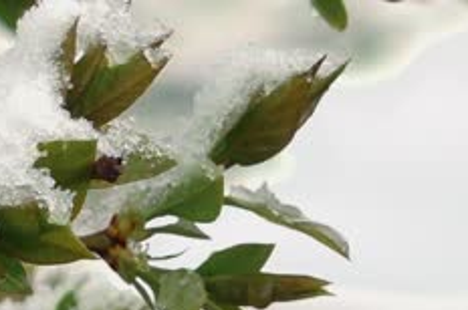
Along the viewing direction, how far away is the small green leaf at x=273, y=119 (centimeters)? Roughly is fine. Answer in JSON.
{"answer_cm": 55}
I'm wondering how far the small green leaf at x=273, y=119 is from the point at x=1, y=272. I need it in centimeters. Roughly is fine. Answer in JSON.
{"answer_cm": 7}
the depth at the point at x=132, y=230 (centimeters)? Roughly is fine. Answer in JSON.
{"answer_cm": 55}
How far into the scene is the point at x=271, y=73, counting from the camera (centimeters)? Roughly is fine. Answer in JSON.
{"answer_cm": 55}
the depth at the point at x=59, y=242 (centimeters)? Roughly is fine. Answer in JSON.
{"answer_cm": 52}
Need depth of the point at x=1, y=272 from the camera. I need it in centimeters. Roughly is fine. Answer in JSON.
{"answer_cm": 53}
